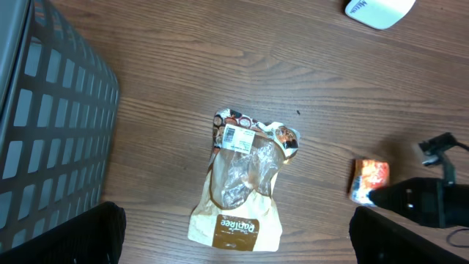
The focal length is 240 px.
Self-check: in my camera frame, up or down to aim at the tan bread bag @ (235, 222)? Reply in plain English.
Answer:
In the gripper's camera frame, the direction toward the tan bread bag is down.
aligned with the white barcode label @ (238, 136) within 0.05 m? Yes or no?
Answer:
no
In the gripper's frame of reference, is the grey slotted basket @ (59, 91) up or down from the jaws' axis, and how much? Reply in plain English.
Answer:
The gripper-frame vertical offset from the gripper line to the grey slotted basket comes out to 0.014 m up.
Is the grey slotted basket on the gripper's right or left side? Reply in plain English.
Answer:
Aligning the TCP with the grey slotted basket requires a shift to the left.
